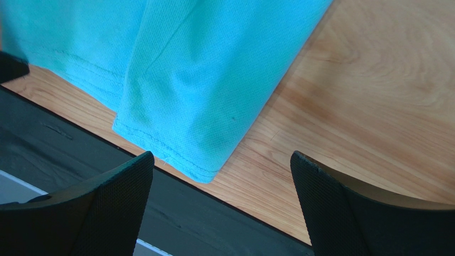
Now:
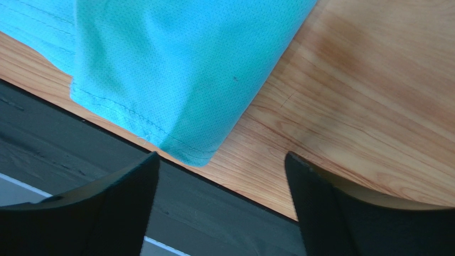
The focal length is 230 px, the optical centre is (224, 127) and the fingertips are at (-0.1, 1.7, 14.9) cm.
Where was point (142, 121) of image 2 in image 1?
[163, 147]
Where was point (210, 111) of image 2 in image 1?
[215, 141]
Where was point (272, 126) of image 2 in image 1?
[264, 154]
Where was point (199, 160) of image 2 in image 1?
[205, 178]
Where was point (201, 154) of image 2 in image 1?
[207, 173]
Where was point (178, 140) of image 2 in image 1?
[190, 162]
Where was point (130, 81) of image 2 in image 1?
[157, 118]
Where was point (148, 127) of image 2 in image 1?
[167, 152]
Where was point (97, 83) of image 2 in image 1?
[134, 119]
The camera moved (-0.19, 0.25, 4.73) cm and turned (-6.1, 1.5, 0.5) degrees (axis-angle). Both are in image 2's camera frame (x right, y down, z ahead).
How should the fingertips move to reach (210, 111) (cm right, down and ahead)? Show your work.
Match in image 1: (215, 141)
Lens distortion: small
Corrected for the turn = (215, 141) rotated by (6.1, -1.5, -0.5) degrees = (209, 117)
Shift in y = 117 - 111 = 6 px, too small to triangulate
Estimated depth ≈ 13.1 cm
Right of the camera = (x - centre x) · depth / focal length = (210 - 224) · 13.1 / 230 = -0.8 cm
Down from the camera = (y - centre y) · depth / focal length = (111 - 127) · 13.1 / 230 = -0.9 cm
Offset = (right, down, depth) - fingertips = (-0.8, -0.9, 13.1) - (-0.1, 1.7, 14.9) = (-0.7, -2.6, -1.8) cm
If I closed now, would that point be between the fingertips? no
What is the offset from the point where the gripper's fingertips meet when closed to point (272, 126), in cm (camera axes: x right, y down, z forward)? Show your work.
Match in image 1: (264, 154)
Lens distortion: small
Corrected for the turn = (264, 154) rotated by (6.1, -1.5, -0.5) degrees = (258, 129)
Shift in x = 258 - 272 = -14 px
Pixels from centre = 258 - 224 = 34 px
Depth = (focal length · move right - pixels from centre · move ahead) / shift = (230 · (-0.19) - 34 · 4.73) / (-14) = (-43.7 - 160.82) / (-14) = -204.52 / (-14) = 14.6 cm
Right of the camera = (x - centre x) · depth / focal length = (272 - 224) · 14.6 / 230 = 3.0 cm
Down from the camera = (y - centre y) · depth / focal length = (126 - 127) · 14.6 / 230 = -0.1 cm
Offset = (right, down, depth) - fingertips = (3.0, -0.1, 14.6) - (-0.1, 1.7, 14.9) = (3.1, -1.8, -0.3) cm
If I closed now, would that point be between the fingertips? maybe
